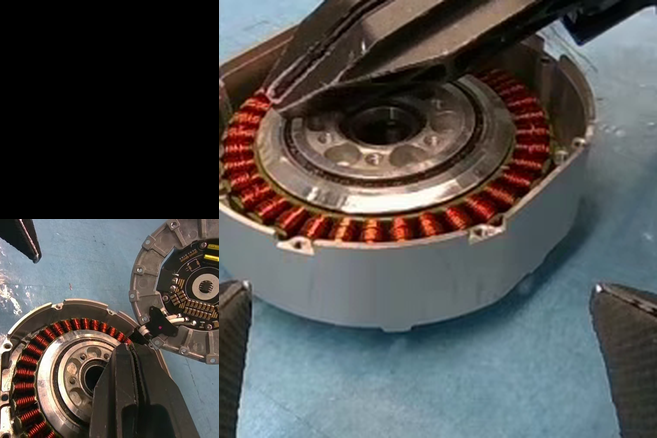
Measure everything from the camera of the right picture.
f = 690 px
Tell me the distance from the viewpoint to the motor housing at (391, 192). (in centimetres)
14.2 cm

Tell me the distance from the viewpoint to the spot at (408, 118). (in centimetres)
16.0 cm

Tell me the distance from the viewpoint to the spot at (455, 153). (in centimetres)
15.1 cm

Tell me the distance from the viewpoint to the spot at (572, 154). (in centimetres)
14.0 cm

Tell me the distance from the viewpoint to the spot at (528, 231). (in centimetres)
14.0 cm

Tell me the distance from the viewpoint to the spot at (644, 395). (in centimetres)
9.7 cm

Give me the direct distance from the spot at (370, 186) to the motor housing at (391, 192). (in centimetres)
0.5 cm

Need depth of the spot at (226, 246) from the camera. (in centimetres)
14.0 cm

